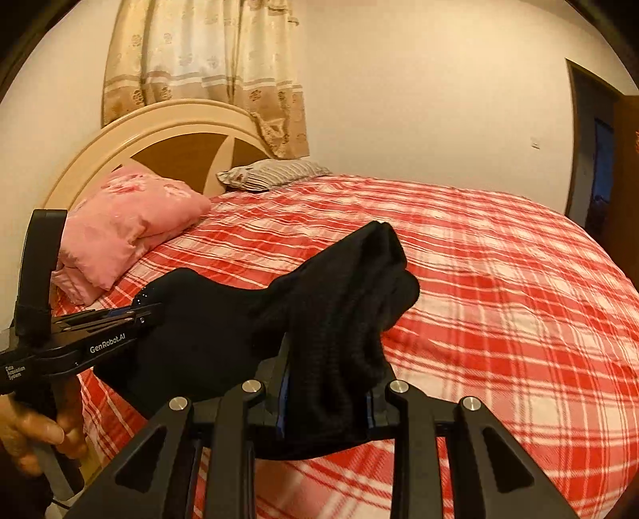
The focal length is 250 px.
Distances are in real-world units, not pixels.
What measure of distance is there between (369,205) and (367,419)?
0.841 m

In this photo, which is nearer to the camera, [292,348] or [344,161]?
[292,348]

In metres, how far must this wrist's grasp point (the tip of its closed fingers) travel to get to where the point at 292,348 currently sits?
0.035

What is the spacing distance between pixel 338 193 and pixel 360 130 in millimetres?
1123

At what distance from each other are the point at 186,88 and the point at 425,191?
131.2 centimetres

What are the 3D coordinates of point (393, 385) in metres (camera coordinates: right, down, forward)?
(0.025, 0.038, 0.076)

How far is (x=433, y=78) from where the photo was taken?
4.457 feet

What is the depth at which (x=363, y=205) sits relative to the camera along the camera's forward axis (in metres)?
0.832

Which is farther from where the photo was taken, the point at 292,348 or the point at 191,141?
the point at 191,141

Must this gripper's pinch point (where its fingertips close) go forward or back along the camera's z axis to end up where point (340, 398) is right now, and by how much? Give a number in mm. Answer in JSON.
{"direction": "back", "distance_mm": 45}

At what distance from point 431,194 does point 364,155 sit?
1.015 meters

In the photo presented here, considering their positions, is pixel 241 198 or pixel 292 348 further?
pixel 241 198

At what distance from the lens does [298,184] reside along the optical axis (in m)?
1.183

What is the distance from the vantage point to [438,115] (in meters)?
1.510

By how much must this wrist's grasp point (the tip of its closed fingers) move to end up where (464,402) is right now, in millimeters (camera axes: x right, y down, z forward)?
(45, 5, -67)

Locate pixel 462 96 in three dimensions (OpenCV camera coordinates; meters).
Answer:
(1.148, -1.468, 1.365)

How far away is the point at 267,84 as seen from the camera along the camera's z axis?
124.9cm

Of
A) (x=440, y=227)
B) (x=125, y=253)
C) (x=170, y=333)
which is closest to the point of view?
(x=170, y=333)

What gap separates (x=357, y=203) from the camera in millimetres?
856

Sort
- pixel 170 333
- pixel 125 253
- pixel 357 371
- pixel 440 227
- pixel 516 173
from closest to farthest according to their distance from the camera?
pixel 357 371, pixel 170 333, pixel 125 253, pixel 440 227, pixel 516 173

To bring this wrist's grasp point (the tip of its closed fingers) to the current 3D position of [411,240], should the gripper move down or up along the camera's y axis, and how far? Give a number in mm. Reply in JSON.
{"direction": "up", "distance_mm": 121}

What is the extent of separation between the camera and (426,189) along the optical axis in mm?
1085

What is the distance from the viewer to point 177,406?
0.061m

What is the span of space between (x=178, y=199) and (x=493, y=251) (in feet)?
2.995

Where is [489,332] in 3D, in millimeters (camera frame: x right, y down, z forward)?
(252, 87, 303)

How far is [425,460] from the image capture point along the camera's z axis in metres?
0.044

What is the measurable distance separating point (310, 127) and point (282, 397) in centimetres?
211.9
